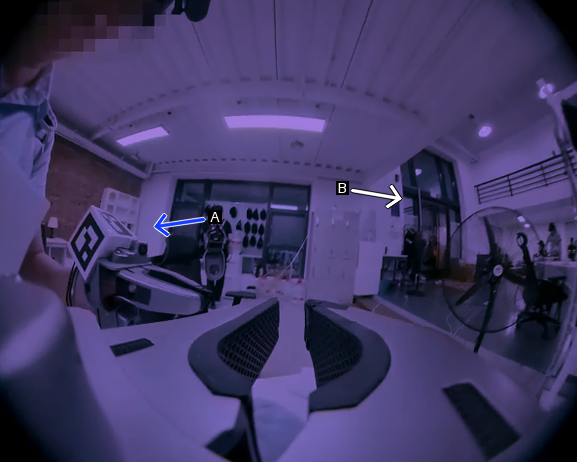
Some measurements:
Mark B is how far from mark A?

That's roughly 6.09 m.

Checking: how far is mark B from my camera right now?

Around 3.13 m.

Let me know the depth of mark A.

The depth is 2.92 m.

